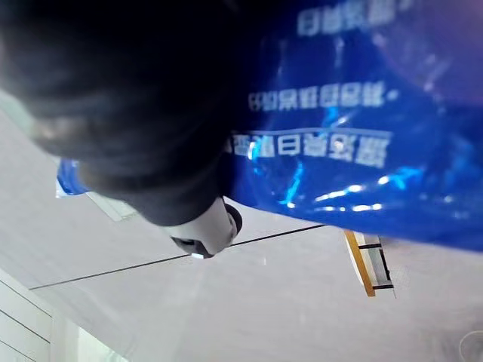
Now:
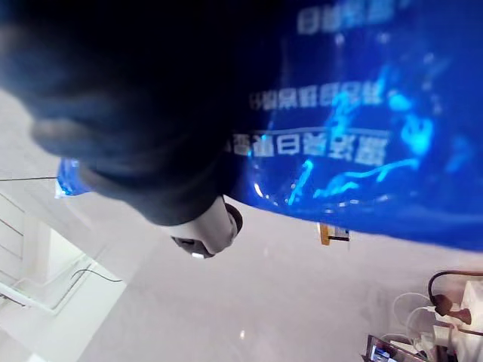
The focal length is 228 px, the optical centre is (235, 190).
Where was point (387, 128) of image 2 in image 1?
on the gripper
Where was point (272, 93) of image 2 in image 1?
moved
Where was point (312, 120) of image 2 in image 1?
on the gripper
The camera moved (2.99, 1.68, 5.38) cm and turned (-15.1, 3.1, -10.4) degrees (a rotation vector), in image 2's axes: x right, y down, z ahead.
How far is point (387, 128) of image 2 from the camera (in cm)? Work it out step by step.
Same point in image 1: it moves with the camera, so can't triangulate
Depth ≈ 7.5 cm
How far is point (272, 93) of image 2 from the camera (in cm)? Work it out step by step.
Same point in image 1: it moved, so can't triangulate
Depth ≈ 8.4 cm
